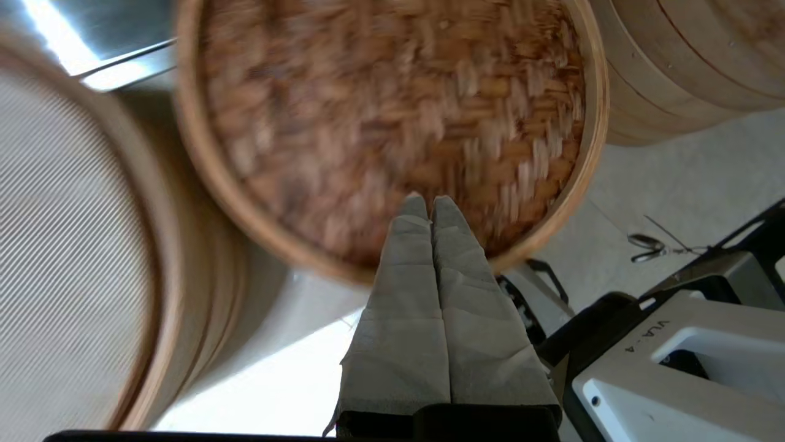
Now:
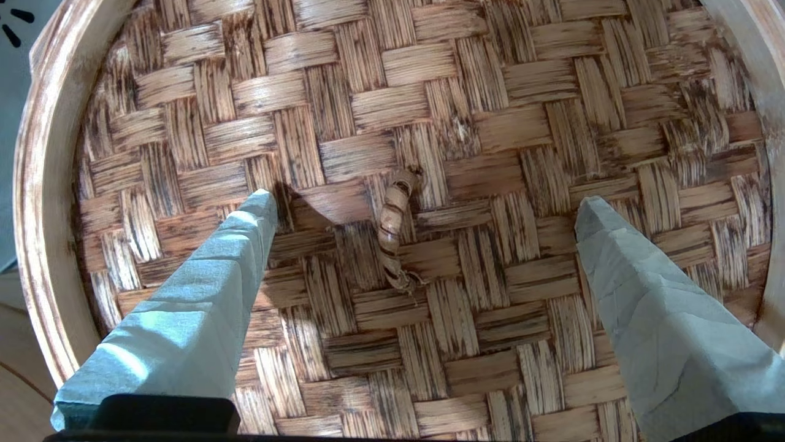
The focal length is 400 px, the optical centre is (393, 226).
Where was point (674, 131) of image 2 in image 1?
[542, 50]
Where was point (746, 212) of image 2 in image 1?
[574, 101]
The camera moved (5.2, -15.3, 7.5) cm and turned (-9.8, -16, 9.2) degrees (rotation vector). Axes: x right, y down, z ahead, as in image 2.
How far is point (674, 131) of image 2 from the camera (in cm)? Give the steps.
Match in image 1: (542, 50)
Lens distortion: small
Without the rotation = (542, 50) rotated by (9.8, 16, -9.2) degrees = (668, -118)
Shift in y = -118 - 131 = -249 px
Pixels from centre = -118 - 226 = -344 px
Depth = (focal length * move down - pixels from centre * move ahead) / shift = (400 * (-15.3) - (-344) * 7.5) / (-249) = (-6120 - (-2580)) / (-249) = -3540 / (-249) = 14.2 cm
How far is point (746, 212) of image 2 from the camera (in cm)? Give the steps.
Match in image 1: (574, 101)
Lens distortion: small
Without the rotation = (574, 101) rotated by (9.8, 16, -9.2) degrees = (721, -61)
Shift in y = -61 - 212 = -273 px
Pixels from centre = -61 - 226 = -287 px
Depth = (focal length * move down - pixels from centre * move ahead) / shift = (400 * (-15.3) - (-287) * 7.5) / (-273) = (-6120 - (-2152.5)) / (-273) = -3967.5 / (-273) = 14.5 cm
